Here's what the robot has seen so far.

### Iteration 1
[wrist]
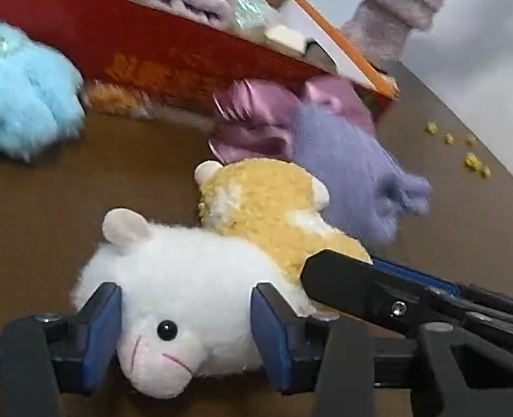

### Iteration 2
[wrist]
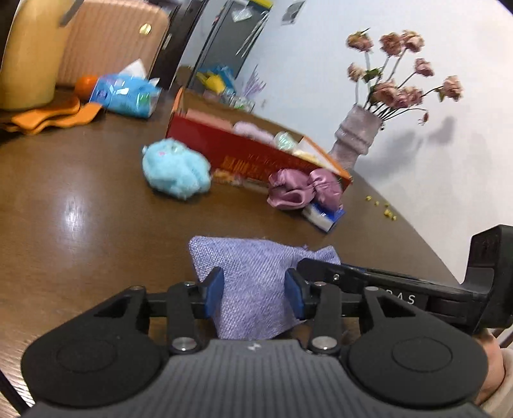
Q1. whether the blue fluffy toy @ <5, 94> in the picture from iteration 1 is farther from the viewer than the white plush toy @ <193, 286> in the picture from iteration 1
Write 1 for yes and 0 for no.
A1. 1

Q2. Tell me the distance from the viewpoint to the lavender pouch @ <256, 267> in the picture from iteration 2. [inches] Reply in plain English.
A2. The depth is 6.2 in.

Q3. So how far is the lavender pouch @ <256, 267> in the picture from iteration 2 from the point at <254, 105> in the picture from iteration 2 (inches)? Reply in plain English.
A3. My estimate is 86.9 in.

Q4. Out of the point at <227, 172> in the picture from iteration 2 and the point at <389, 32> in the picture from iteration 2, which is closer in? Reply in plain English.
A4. That would be the point at <227, 172> in the picture from iteration 2.

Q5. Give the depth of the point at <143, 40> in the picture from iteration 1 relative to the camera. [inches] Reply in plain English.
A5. 11.9 in.

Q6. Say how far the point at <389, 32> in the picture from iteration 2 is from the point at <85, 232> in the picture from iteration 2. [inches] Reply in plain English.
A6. roughly 56.2 in

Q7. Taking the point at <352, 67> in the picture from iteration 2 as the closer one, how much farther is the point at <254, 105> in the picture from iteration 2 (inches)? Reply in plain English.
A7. The gap is 56.7 in.

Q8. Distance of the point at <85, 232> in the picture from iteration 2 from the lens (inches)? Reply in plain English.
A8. Its depth is about 6.4 in.

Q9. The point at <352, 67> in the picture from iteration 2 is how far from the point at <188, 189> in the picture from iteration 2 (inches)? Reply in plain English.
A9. Around 29.1 in, point to point.

